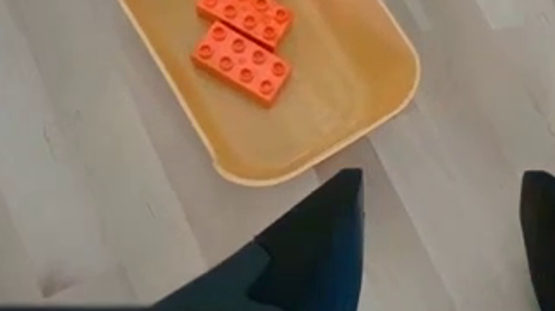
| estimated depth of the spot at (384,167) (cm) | 41.8 |
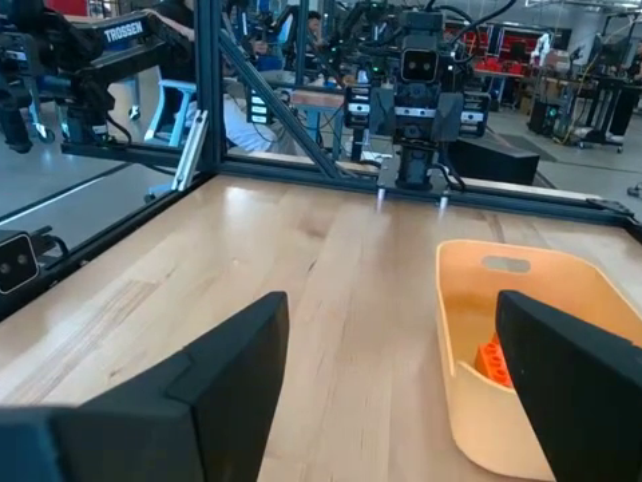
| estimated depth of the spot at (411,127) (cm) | 57.9 |
